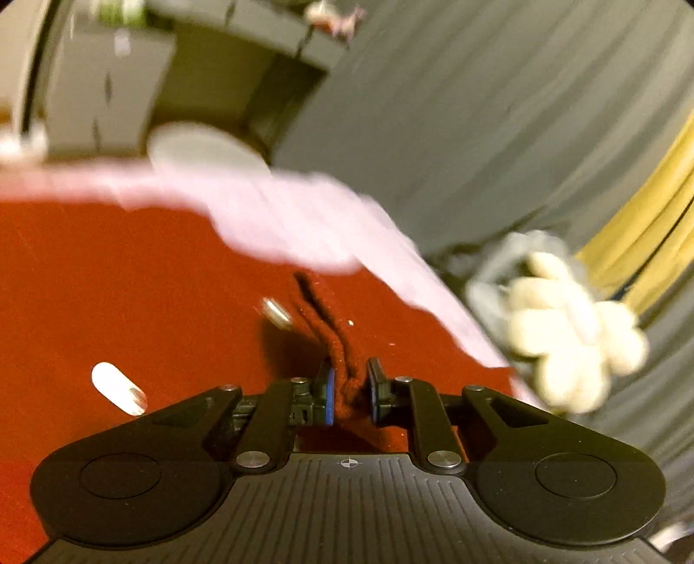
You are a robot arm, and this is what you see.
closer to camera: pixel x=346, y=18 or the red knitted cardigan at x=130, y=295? The red knitted cardigan at x=130, y=295
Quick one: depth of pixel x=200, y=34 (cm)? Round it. 101 cm
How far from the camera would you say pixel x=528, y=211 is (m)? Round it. 0.99 m
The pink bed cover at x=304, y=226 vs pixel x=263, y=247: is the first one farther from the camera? Yes
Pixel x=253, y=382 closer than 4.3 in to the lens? No
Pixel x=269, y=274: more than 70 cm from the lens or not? No
